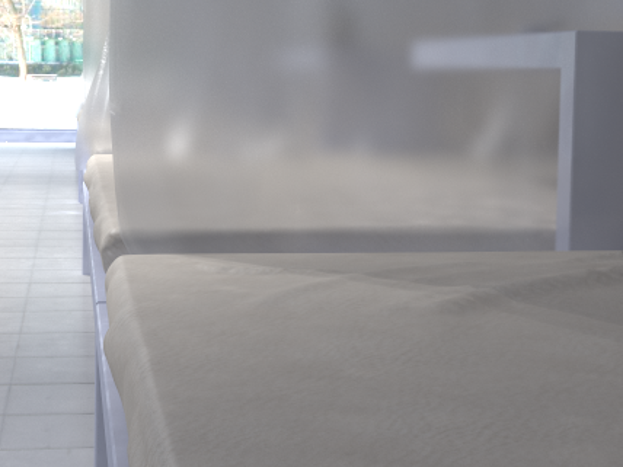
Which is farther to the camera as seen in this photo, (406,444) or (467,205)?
(467,205)

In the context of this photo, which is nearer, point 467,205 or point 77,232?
point 467,205

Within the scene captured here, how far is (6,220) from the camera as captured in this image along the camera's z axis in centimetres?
560

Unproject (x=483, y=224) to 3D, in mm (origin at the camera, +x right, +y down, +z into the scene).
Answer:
(286, -15, 2147)

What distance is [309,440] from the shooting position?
3.16 ft

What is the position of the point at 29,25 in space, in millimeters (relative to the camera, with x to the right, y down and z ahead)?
(-2824, -2085, 12793)

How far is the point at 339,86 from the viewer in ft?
6.75

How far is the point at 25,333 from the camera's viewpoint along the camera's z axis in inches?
128

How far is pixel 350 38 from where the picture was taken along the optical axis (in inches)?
80.3

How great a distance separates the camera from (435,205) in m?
2.15

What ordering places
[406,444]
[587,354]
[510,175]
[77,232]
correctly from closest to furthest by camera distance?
[406,444], [587,354], [510,175], [77,232]

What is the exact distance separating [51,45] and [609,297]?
1185 centimetres

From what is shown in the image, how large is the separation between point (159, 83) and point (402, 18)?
0.40 m

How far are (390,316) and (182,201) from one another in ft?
2.22

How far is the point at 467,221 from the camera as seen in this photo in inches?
84.7

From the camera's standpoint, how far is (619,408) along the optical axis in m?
1.07

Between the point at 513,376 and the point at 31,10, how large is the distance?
481 inches

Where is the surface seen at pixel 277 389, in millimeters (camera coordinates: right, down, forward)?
(-29, 132, 1111)

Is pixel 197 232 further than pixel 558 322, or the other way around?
pixel 197 232

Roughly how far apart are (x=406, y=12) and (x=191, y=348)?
38.0 inches

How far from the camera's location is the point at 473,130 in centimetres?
212

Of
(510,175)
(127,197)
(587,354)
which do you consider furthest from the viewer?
(510,175)

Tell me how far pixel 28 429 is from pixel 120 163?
2.17ft
